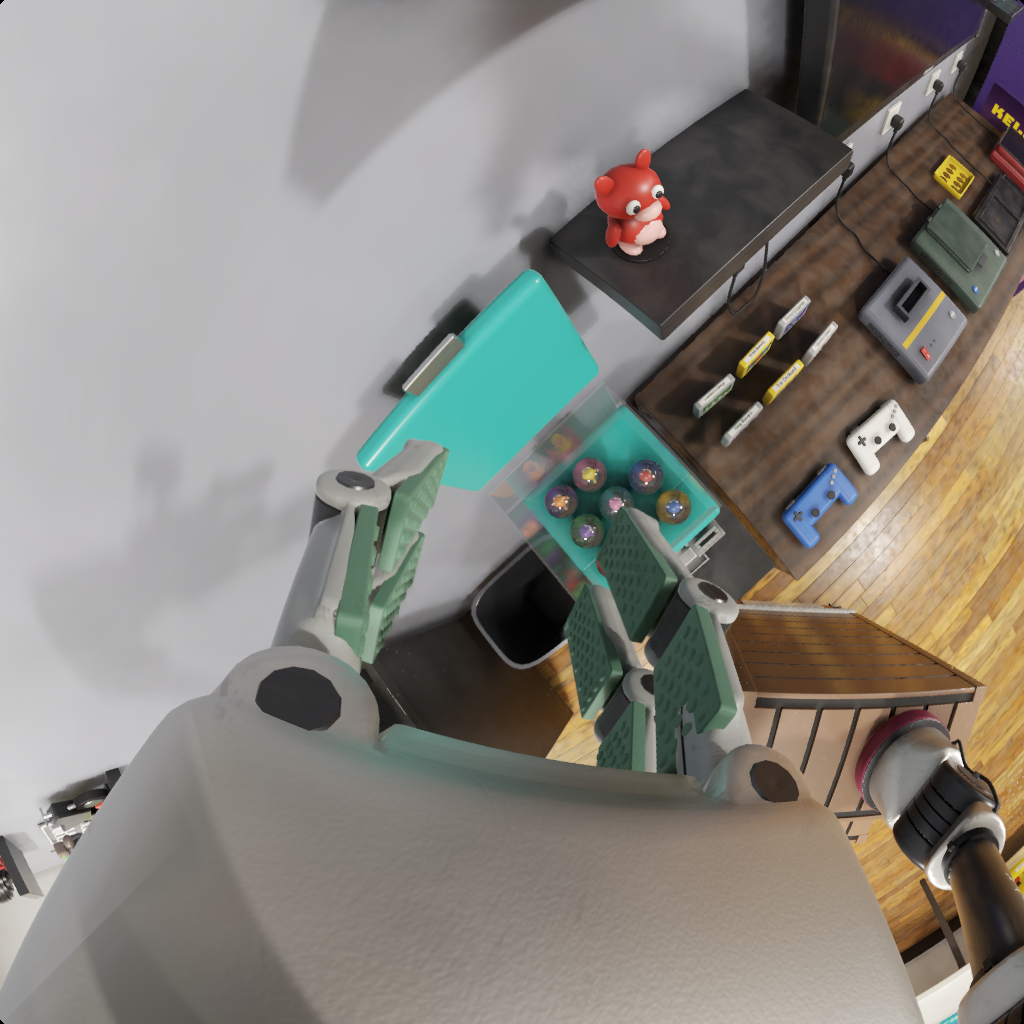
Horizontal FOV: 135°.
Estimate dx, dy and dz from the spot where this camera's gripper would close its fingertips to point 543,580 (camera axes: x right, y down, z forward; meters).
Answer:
(0.115, 0.232, 1.435)

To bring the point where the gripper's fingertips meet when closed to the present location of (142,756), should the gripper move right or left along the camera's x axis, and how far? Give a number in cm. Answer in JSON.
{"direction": "left", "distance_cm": 2.9}

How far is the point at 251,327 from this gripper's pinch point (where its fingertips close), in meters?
0.223

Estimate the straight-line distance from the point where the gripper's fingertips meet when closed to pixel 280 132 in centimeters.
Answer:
22.8

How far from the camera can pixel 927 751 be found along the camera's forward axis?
340 millimetres

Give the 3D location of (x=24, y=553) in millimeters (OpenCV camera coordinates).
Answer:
(-351, 30, 168)

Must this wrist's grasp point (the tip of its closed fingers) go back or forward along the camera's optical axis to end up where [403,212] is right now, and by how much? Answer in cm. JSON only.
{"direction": "forward", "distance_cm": 9.3}

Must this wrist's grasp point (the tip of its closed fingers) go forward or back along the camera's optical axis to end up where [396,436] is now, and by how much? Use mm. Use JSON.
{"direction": "forward", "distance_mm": 171}

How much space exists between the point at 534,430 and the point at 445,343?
18.9 centimetres

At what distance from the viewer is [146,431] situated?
0.208m

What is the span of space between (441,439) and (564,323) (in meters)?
0.134

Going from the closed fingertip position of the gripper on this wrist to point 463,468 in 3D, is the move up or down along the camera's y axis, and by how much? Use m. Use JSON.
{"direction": "up", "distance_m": 0.058}

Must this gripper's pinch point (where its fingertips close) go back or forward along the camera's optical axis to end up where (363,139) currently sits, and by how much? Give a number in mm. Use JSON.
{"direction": "forward", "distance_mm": 34}

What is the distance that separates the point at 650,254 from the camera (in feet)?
0.936

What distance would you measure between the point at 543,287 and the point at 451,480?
0.665ft

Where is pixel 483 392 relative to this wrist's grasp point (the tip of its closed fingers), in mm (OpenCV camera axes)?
(-21, -109, 196)

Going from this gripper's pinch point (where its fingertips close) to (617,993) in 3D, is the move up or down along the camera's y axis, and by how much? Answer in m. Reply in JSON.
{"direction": "down", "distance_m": 0.016}

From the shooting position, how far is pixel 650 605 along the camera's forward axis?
98 millimetres

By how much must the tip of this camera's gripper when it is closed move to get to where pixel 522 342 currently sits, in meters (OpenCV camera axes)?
(0.008, -0.141, 0.174)

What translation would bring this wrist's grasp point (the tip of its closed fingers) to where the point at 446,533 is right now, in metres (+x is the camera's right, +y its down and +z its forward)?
(-0.114, 0.020, 0.622)
